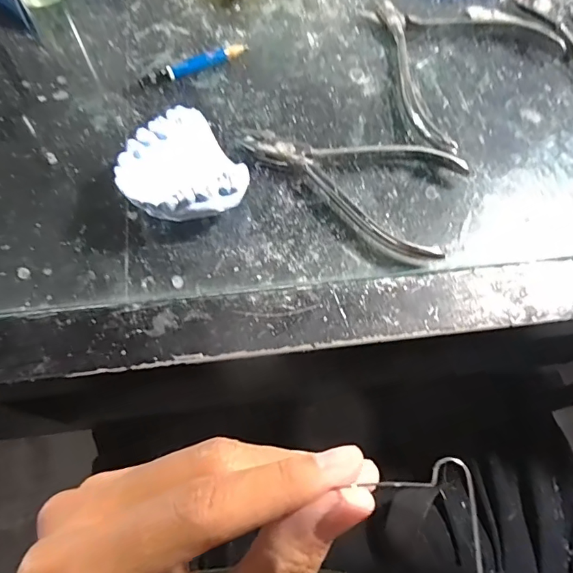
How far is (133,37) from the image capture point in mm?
291

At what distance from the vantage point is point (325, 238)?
0.806 ft

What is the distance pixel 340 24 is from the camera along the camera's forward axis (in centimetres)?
29.9

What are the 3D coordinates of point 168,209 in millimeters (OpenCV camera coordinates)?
(-55, -36, 221)

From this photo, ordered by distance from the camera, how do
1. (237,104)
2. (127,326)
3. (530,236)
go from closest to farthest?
(127,326), (530,236), (237,104)

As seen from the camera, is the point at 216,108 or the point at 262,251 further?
the point at 216,108

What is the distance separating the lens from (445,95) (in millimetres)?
281

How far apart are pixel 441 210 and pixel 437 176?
0.022 m

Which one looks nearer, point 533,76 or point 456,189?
point 456,189

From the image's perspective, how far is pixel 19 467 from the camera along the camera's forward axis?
0.932m

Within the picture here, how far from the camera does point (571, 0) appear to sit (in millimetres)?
314

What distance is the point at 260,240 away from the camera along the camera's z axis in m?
0.244

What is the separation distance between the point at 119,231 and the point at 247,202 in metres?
0.068

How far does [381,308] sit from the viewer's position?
232mm

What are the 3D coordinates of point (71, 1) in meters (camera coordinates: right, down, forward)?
(-0.138, -0.184, 0.303)

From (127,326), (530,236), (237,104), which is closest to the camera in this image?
(127,326)

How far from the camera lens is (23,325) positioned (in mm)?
222

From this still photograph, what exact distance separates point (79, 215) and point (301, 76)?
0.500 feet

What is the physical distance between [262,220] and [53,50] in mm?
172

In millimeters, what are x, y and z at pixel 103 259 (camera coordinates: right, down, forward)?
(-92, -14, 236)

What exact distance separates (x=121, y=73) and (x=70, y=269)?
12.7cm

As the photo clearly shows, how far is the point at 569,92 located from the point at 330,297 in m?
0.200
